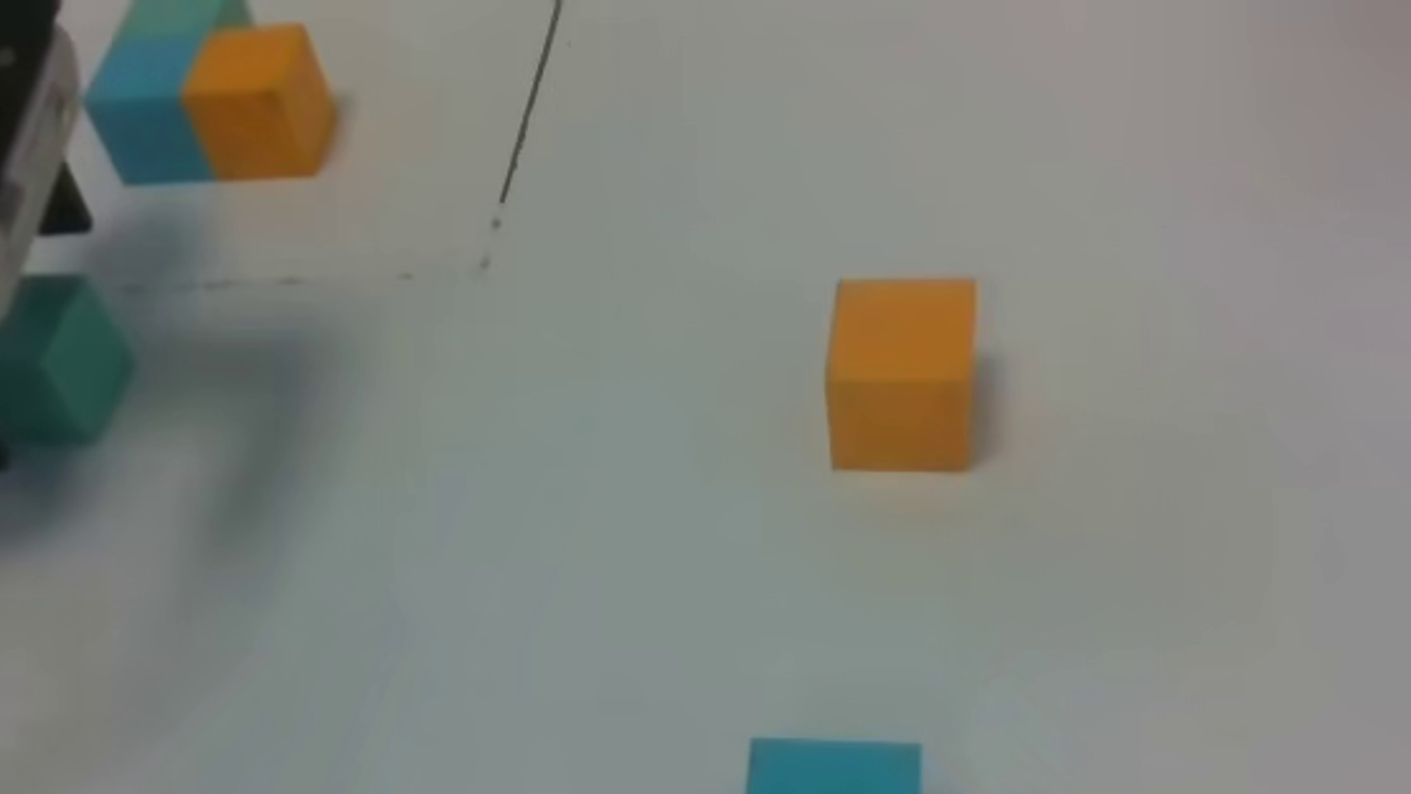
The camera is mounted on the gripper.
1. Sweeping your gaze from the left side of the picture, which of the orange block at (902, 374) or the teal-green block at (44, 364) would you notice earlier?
the teal-green block
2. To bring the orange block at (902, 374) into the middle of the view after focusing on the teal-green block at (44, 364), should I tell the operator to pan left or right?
right
